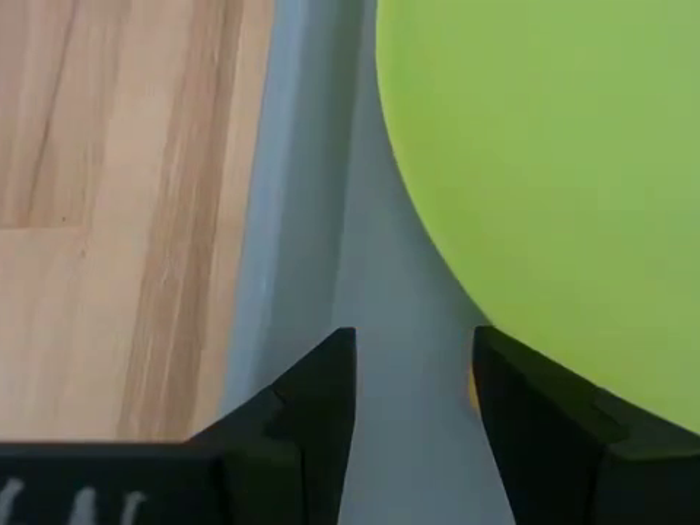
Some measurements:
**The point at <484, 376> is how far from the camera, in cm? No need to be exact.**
Somewhere near 9 cm.

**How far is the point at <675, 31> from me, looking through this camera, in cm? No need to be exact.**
Approximately 13 cm.

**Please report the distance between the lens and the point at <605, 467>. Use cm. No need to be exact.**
It's roughly 5 cm from the lens.

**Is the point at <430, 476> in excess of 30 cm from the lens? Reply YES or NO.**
NO.

